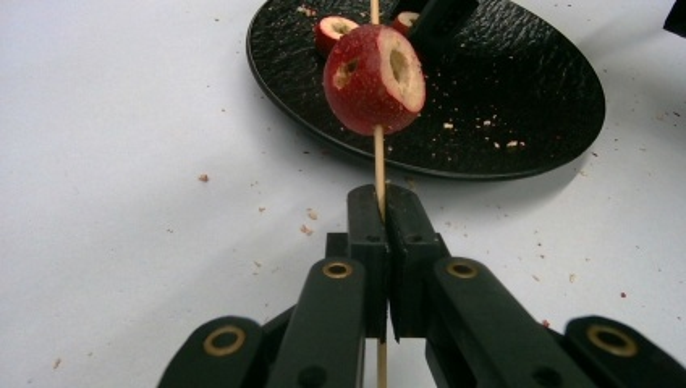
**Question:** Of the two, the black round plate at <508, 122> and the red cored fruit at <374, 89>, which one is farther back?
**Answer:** The black round plate

